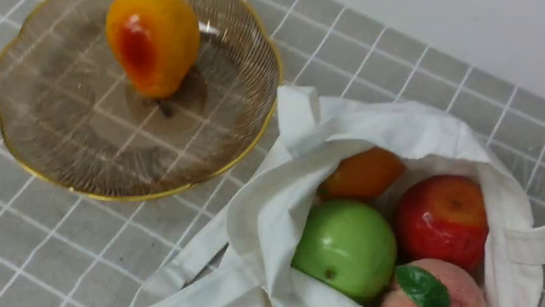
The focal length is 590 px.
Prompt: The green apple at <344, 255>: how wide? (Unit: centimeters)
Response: Around 6.7 centimeters.

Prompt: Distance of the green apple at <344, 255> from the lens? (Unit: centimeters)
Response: Around 39.6 centimeters.

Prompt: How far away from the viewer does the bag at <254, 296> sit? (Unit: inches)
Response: Around 15.9 inches.

